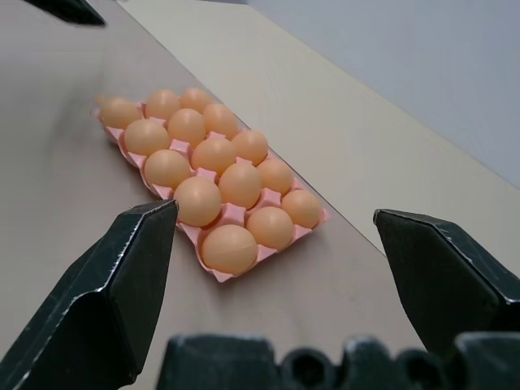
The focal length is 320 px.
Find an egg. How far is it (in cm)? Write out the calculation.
Location: (230, 249)
Edges: (202, 243), (256, 254)
Size in the image = sqrt((256 - 202)^2 + (254 - 243)^2) = 55 px
True size ≈ 4.2 cm
Depth = focal length * true size / size in the image = 320 * 4.2 / 55 = 24.4 cm
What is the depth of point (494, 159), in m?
0.572
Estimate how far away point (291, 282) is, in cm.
27.7
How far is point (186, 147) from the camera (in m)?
0.318
